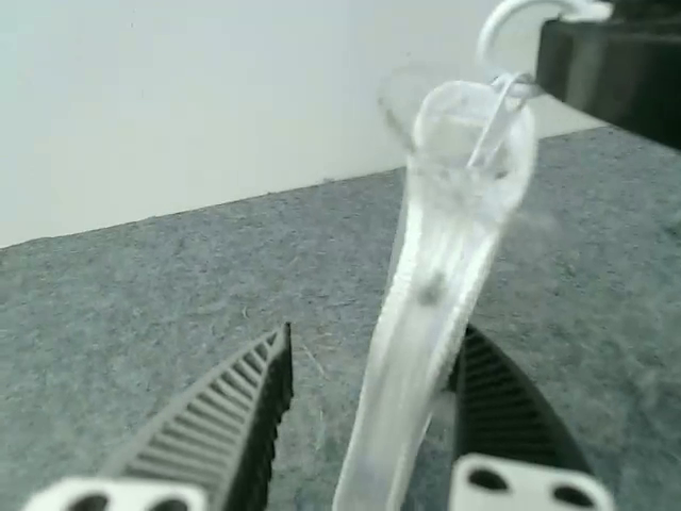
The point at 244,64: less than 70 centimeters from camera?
yes
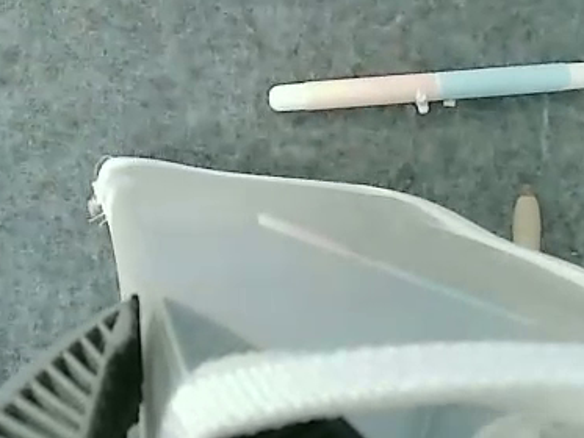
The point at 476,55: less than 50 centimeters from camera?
yes
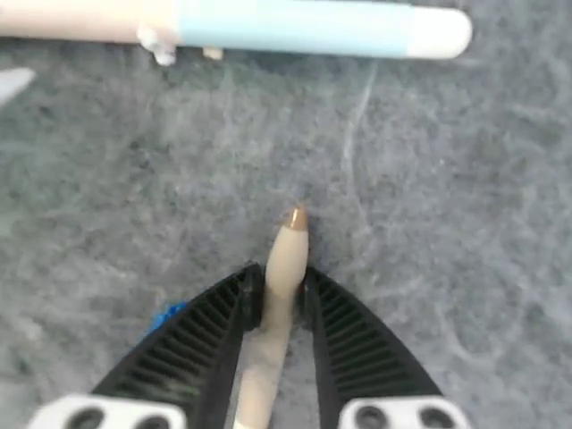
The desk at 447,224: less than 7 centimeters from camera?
no
